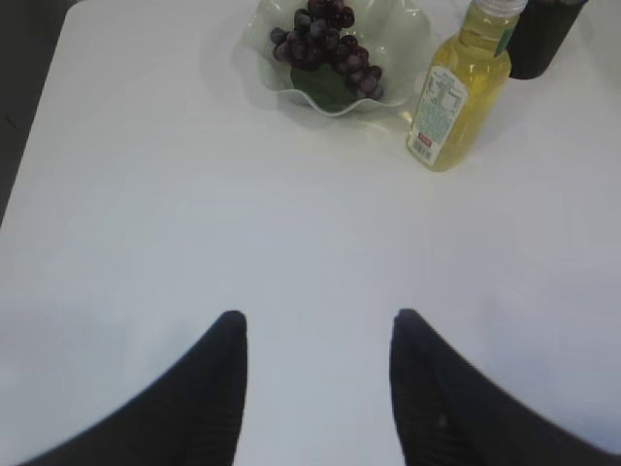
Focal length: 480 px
Calculate the end-effector-frame translation, excluding approach, that aligns the gripper with the yellow bottle.
A: right 13.0 cm; up 4.7 cm
B: left 13.0 cm; up 4.7 cm
C: right 13.0 cm; down 4.7 cm
D: left 13.0 cm; down 4.7 cm
-> A
How deep is the yellow bottle relative to the fingertips, in the gripper's pointing direction?
A: 31.9 cm
B: 56.3 cm
-> A
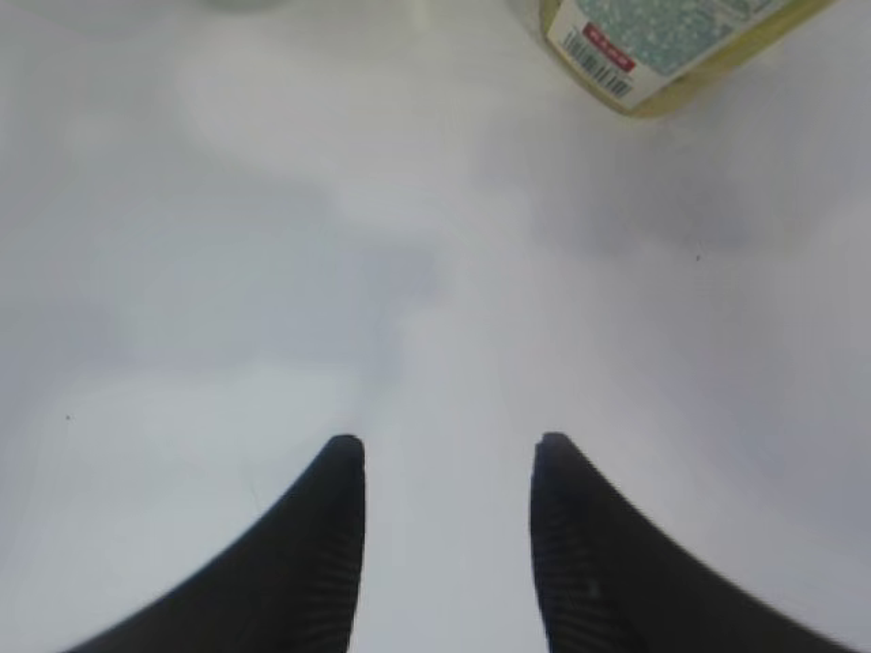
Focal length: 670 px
Calculate the end-effector-frame translation, excluding approach, that aligns the gripper with the yellow bottle.
A: right 5.3 cm; down 7.0 cm
B: left 5.3 cm; down 7.0 cm
C: right 5.3 cm; up 7.0 cm
D: left 5.3 cm; up 7.0 cm
-> C
How deep is the yellow bottle relative to the fingertips, in the gripper's pointing direction?
A: 73.3 cm
B: 36.9 cm
C: 18.6 cm
D: 9.4 cm
-> D
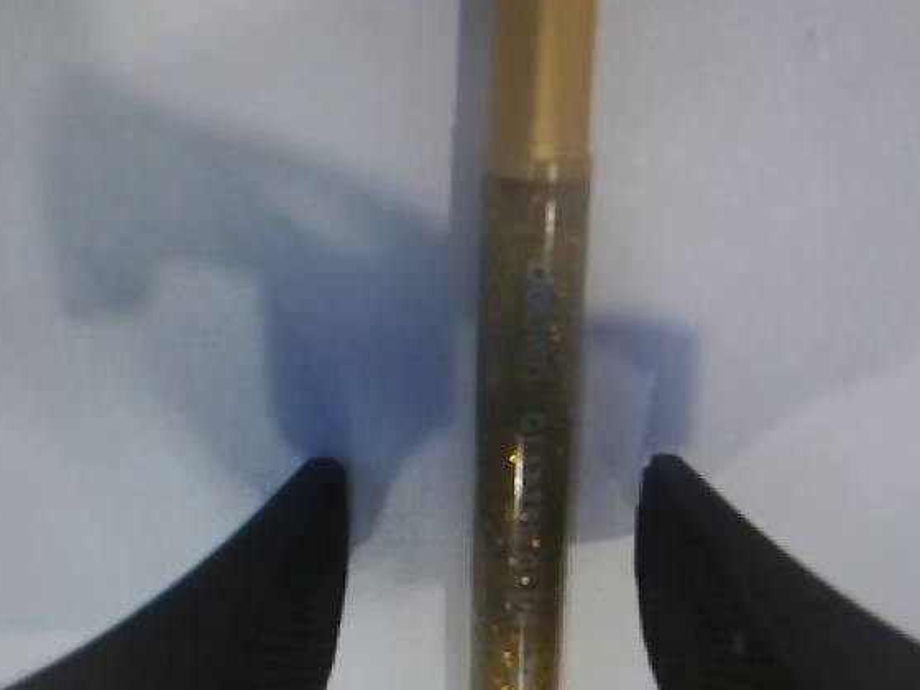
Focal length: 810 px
Calculate the end-effector-frame translation, excluding approach, that aligns the gripper with the gold glitter glue pen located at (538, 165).
A: right 0.5 cm; down 5.3 cm
B: right 0.5 cm; up 5.3 cm
-> B
